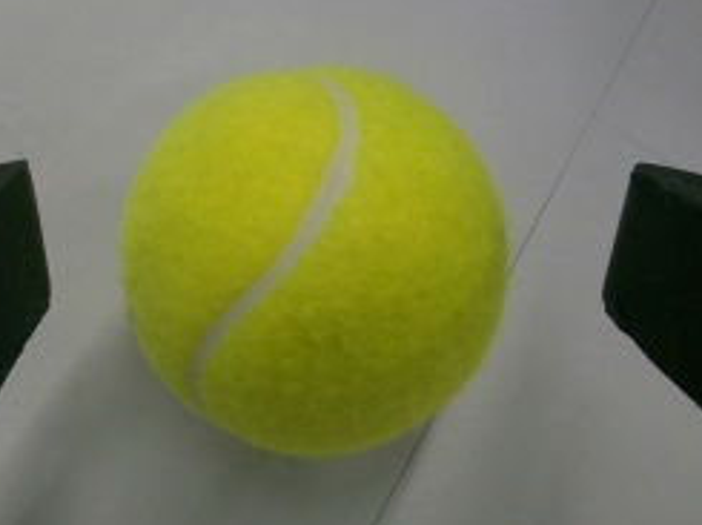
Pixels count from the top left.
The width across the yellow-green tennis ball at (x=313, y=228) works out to 2.3 in.
